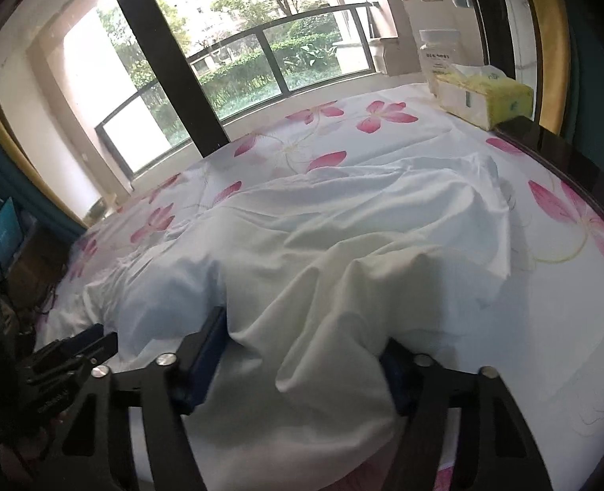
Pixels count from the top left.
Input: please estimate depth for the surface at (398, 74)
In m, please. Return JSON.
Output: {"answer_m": 1.418}
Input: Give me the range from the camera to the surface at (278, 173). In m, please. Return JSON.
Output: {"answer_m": 0.265}
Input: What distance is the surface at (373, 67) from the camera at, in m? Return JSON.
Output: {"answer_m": 1.497}
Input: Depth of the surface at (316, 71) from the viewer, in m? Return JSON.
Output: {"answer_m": 1.520}
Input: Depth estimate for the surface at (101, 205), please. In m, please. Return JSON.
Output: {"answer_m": 0.844}
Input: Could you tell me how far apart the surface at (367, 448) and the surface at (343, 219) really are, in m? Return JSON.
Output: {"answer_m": 0.140}
